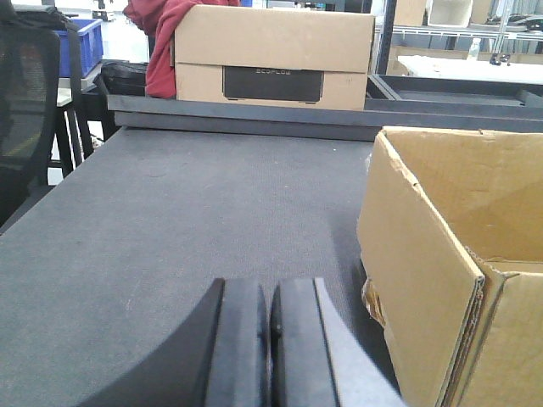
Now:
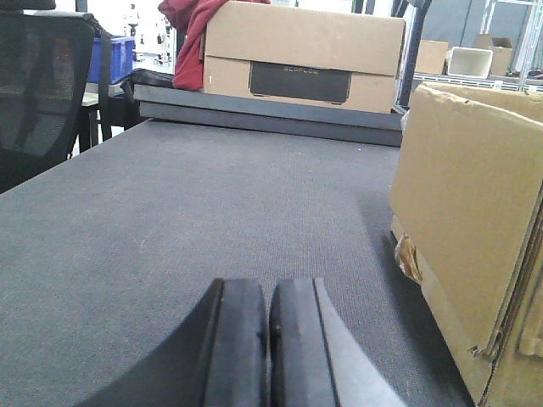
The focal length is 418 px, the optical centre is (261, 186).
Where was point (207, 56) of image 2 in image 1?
[178, 63]
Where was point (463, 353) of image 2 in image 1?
out of view
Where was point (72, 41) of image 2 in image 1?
[38, 50]
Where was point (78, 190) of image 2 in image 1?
[62, 238]
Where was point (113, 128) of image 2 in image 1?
[90, 123]
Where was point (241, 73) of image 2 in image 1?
[213, 78]
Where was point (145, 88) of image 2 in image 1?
[118, 98]
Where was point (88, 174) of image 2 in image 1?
[70, 214]
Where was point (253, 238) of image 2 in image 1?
hidden
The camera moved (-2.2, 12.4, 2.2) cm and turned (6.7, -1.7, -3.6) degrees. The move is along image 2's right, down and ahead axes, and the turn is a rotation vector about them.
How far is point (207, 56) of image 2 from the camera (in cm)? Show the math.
Same point in image 1: (178, 63)
Lens distortion: small
Corrected for the turn = (178, 63) rotated by (-6.7, 1.7, 3.6) degrees = (199, 111)
Shift in y = 111 - 56 = 55 px
Pixels from centre = 111 - 186 = -75 px
Depth = (focal length · move down - pixels from centre · move ahead) / shift = (418 · 12.4 - (-75) · 2.2) / 55 = (5183.2 - (-165)) / 55 = 5348.2 / 55 = 97.2 cm
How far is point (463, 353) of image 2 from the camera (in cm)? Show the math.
Same point in image 1: out of view, so can't triangulate
Depth ≈ 31.1 cm
